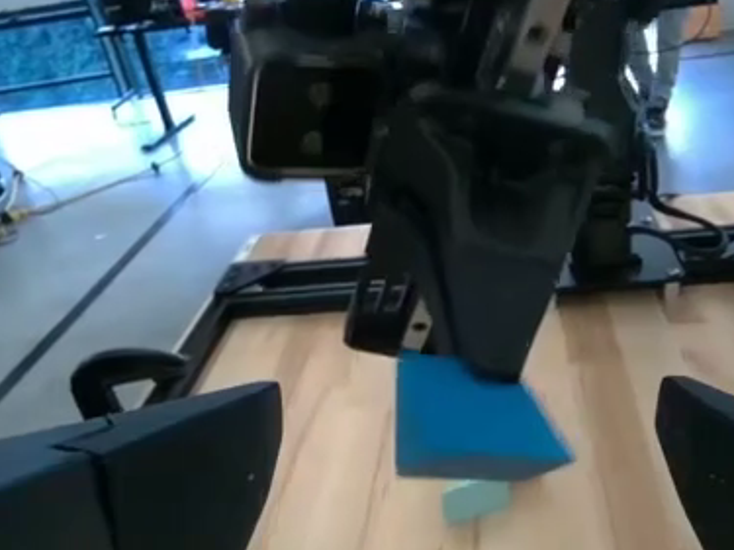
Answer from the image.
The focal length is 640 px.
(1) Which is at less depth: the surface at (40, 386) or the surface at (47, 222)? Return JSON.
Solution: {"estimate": "surface at (40, 386)"}
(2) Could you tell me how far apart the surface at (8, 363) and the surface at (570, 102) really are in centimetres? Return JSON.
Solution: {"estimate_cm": 259}
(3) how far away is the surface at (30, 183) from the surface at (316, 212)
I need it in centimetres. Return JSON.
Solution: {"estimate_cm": 219}
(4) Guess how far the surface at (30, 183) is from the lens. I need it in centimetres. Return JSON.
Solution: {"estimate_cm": 416}
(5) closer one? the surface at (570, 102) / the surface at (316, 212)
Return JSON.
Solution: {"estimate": "surface at (570, 102)"}
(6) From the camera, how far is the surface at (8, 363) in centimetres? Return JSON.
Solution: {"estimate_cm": 237}
